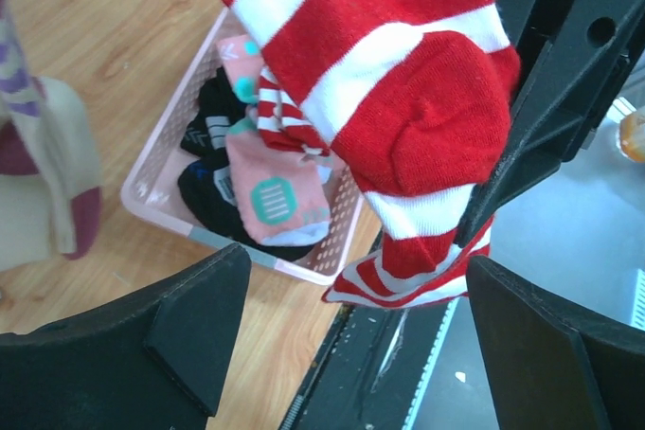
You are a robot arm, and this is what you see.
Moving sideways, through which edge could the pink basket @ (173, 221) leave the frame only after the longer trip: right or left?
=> right
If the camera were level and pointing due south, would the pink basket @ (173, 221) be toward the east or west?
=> east
